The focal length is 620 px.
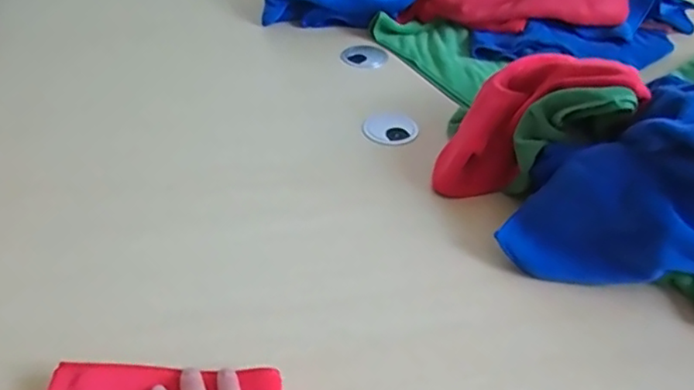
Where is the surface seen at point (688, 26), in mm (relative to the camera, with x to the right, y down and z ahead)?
(595, -293, 1075)

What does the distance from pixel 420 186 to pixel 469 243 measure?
10.1cm

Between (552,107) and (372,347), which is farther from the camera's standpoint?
(552,107)

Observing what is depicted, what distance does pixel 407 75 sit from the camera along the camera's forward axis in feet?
2.964

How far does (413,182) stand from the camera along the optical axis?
69.8cm

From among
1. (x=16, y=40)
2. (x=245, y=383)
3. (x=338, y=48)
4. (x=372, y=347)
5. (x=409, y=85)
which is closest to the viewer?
(x=245, y=383)

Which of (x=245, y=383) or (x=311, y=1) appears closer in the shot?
(x=245, y=383)

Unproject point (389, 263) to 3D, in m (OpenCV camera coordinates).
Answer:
(0.040, 0.065, 0.590)

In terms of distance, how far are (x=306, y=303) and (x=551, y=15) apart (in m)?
0.636

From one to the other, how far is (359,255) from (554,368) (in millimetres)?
200

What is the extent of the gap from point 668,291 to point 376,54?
0.546m

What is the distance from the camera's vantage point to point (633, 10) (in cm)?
98.3

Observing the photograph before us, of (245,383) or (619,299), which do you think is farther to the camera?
(619,299)

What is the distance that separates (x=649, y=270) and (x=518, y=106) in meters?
0.222

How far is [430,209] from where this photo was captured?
25.95 inches

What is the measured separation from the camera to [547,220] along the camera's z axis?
22.44 inches

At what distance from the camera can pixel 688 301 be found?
56.5cm

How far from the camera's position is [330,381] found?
0.494 metres

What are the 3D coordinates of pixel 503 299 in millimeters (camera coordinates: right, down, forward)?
(143, 96, 566)

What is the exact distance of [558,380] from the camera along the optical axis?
19.62 inches

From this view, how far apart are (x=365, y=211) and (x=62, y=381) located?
0.319 metres

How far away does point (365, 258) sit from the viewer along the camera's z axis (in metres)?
0.595

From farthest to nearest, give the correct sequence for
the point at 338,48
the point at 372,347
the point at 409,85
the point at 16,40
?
1. the point at 16,40
2. the point at 338,48
3. the point at 409,85
4. the point at 372,347
